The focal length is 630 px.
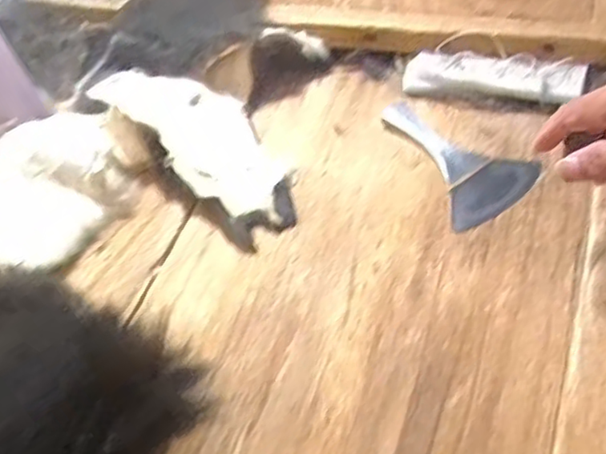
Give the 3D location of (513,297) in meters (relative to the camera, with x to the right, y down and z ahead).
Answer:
(0.149, 0.050, 0.437)

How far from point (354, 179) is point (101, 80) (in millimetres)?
275

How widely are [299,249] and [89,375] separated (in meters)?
0.180

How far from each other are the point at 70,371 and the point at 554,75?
0.440 metres

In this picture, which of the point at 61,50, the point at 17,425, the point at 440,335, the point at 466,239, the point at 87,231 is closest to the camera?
the point at 17,425

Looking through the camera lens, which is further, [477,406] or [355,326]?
[355,326]

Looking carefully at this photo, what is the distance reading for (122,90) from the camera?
61.7cm

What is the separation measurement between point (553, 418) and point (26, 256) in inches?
19.34

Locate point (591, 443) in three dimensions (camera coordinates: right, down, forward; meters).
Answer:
(0.176, 0.132, 0.365)

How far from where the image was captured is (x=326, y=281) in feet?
1.541

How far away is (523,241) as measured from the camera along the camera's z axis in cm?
46.7

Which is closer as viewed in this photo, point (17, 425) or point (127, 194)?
point (17, 425)

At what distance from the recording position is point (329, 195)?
1.717ft

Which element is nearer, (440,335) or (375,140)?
(440,335)

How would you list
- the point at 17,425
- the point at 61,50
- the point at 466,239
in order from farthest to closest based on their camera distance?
the point at 61,50 > the point at 466,239 > the point at 17,425

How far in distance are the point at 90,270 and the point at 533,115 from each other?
38.5cm

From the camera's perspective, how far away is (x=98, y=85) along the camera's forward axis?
2.025ft

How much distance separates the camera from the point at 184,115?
596 mm

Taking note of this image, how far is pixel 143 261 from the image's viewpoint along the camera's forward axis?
52.4cm

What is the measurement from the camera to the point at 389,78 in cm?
59.3

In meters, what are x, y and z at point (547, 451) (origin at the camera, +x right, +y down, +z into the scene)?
(0.150, 0.138, 0.368)

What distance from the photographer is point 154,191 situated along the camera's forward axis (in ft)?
1.829

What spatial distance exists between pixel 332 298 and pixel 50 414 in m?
0.201
